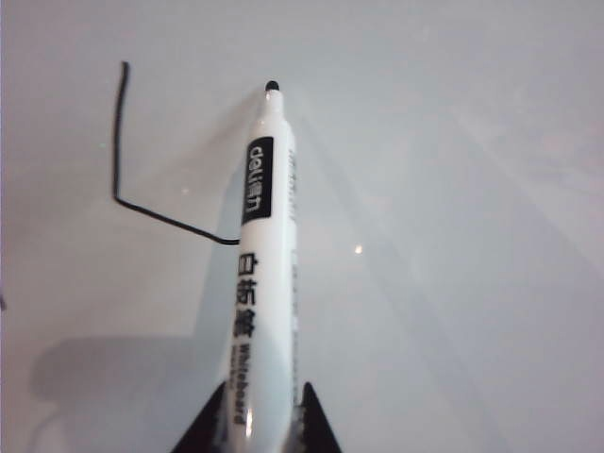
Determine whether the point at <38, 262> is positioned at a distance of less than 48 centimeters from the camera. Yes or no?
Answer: Yes
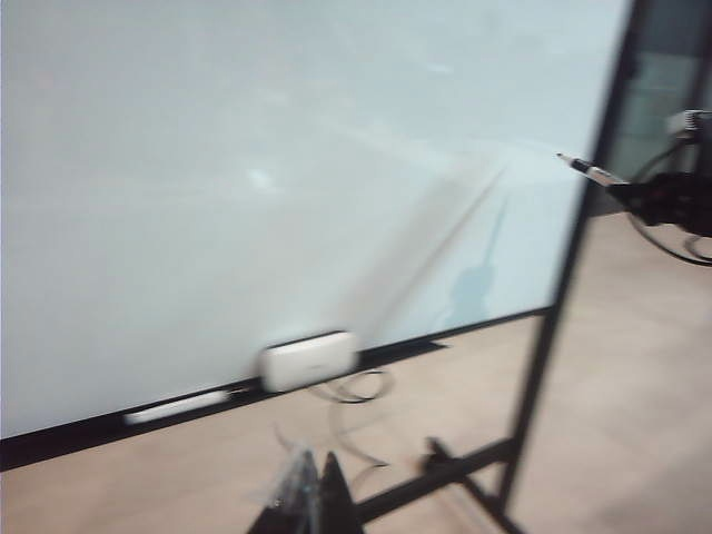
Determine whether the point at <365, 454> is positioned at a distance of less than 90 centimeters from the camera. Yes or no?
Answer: No
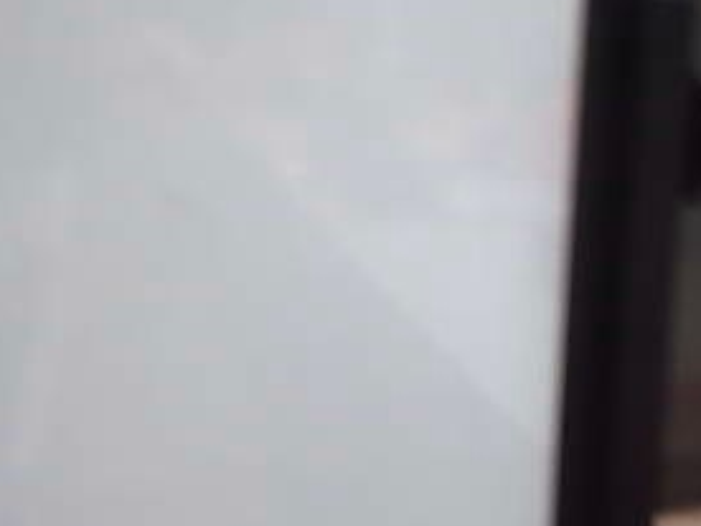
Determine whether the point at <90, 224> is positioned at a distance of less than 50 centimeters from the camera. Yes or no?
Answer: Yes
